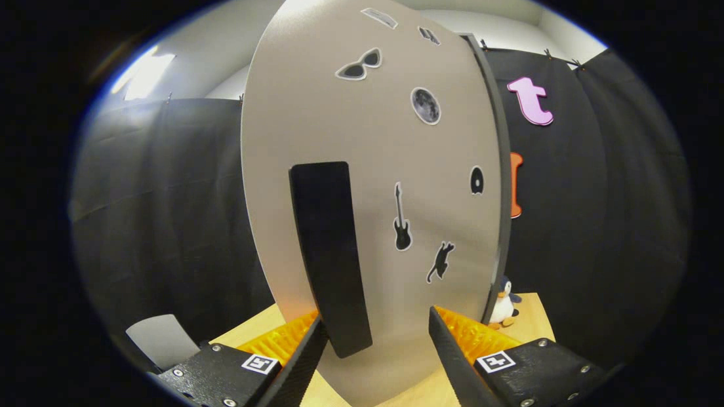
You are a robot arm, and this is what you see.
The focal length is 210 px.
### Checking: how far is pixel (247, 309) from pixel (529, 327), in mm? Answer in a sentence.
The vector from pixel (247, 309) to pixel (529, 327) has a length of 1363 mm.

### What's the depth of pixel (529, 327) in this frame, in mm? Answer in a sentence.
The camera is separated from pixel (529, 327) by 431 mm.

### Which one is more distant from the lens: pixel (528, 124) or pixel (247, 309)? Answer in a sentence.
Looking at pixel (528, 124) and pixel (247, 309), the one further back is pixel (247, 309).

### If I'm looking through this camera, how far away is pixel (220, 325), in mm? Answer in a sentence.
From the viewpoint of this photo, pixel (220, 325) is 828 mm away.

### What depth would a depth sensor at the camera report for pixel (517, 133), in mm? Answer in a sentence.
Measured from the camera, pixel (517, 133) is 601 mm away.

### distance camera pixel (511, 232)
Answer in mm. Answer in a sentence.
The camera sees pixel (511, 232) at a depth of 680 mm.

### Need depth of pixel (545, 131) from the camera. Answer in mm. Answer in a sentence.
From the viewpoint of this photo, pixel (545, 131) is 531 mm away.

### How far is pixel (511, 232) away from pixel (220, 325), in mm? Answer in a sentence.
The distance separating pixel (511, 232) and pixel (220, 325) is roughly 1565 mm.

